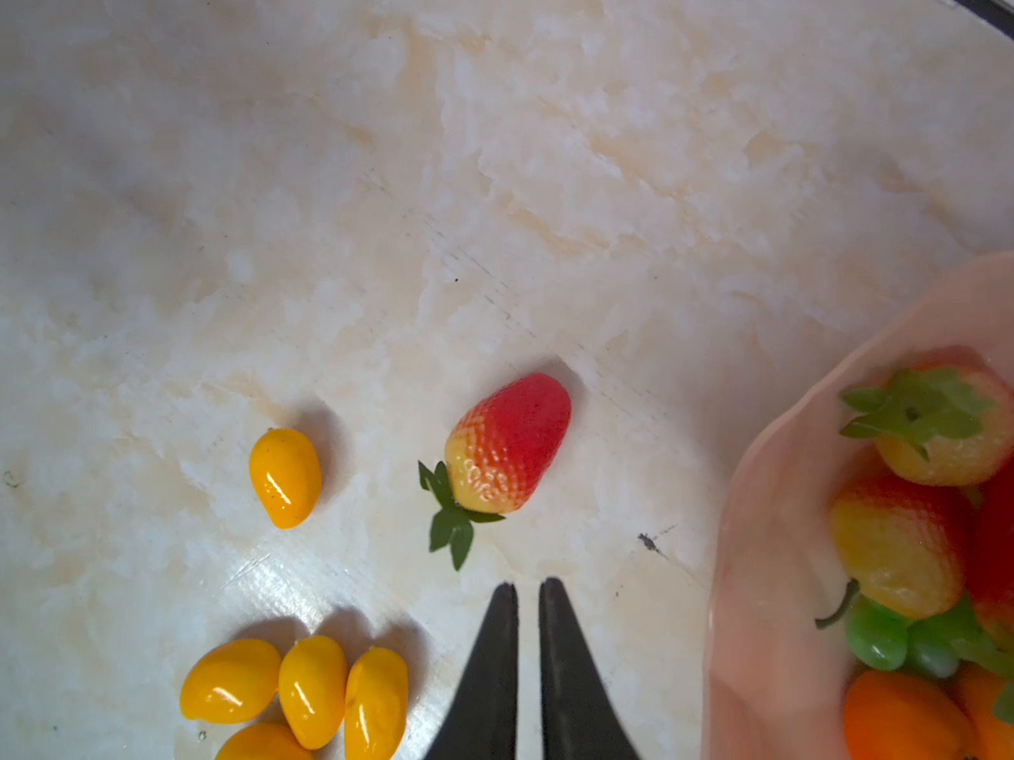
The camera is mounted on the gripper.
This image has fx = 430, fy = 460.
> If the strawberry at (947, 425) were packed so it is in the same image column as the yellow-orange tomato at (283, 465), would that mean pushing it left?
yes
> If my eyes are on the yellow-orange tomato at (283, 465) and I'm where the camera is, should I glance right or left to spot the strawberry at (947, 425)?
right
